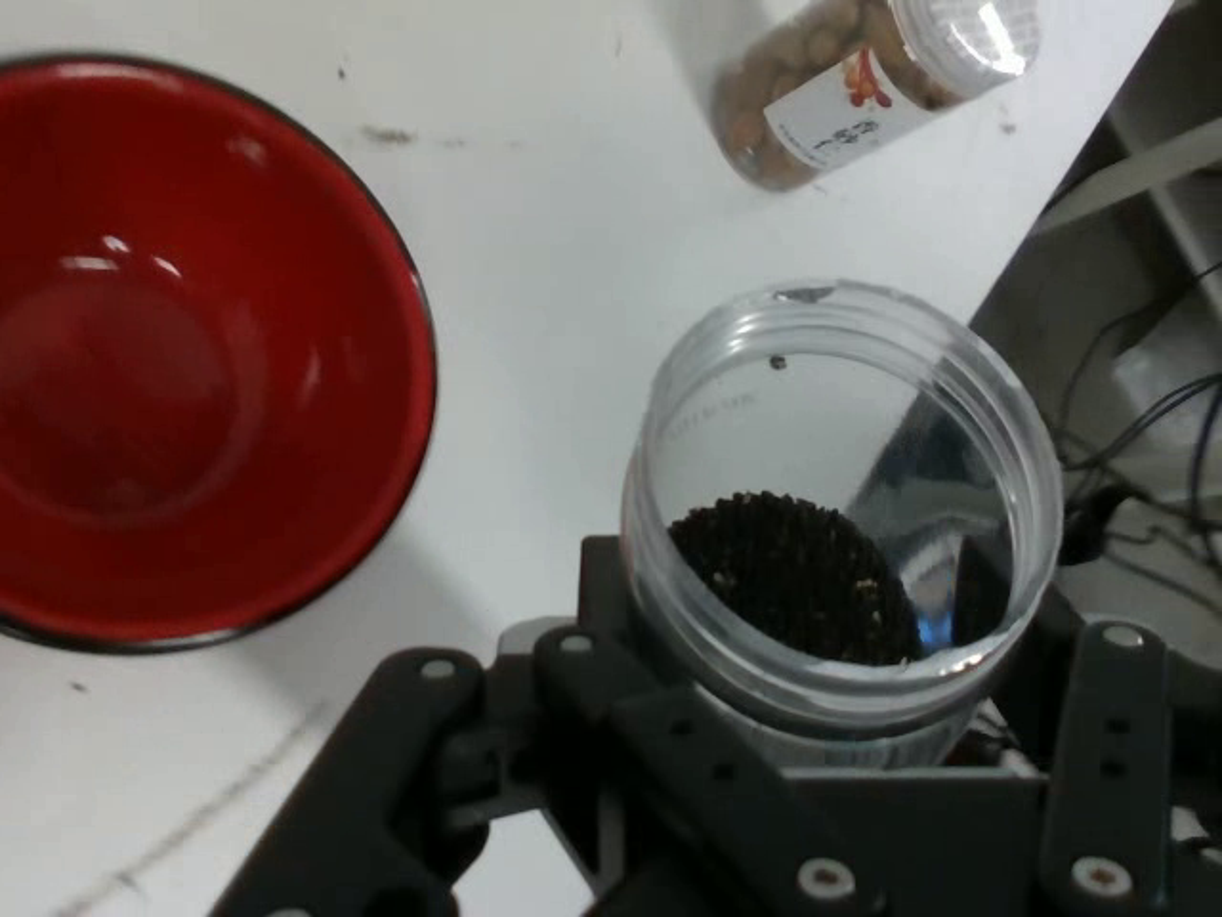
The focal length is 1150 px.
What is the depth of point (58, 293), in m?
0.33
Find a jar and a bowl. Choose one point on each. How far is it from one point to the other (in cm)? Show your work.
Jar: at (854, 71), depth ≈ 42.6 cm
Bowl: at (218, 363), depth ≈ 35.1 cm
Offset across the image ≈ 23.7 cm
Depth offset = 42.6 - 35.1 = 7.5 cm
Distance = sqrt(offset across the image^2 + depth offset^2) = sqrt(23.7^2 + 7.5^2) = 24.9 cm
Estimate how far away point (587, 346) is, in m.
0.44
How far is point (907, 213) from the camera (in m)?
0.55
